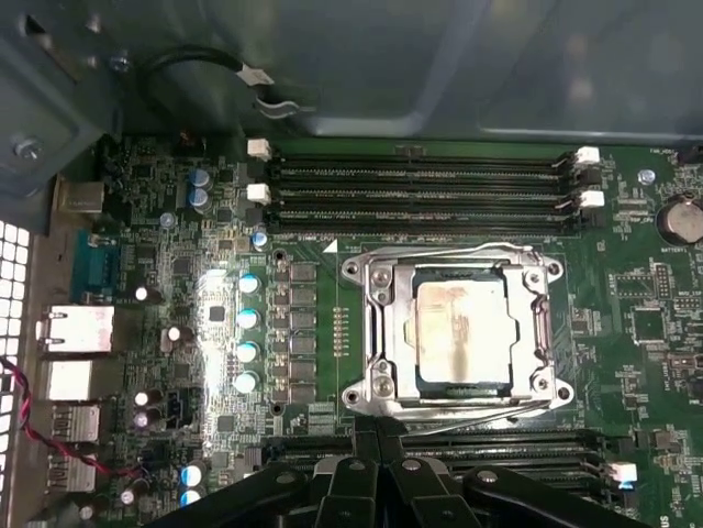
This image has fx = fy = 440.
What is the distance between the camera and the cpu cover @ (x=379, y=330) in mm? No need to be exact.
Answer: Roughly 189 millimetres.
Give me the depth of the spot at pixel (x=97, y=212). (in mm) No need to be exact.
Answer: Roughly 169 millimetres.
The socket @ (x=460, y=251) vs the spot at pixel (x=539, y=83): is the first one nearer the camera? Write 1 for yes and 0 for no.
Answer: 0
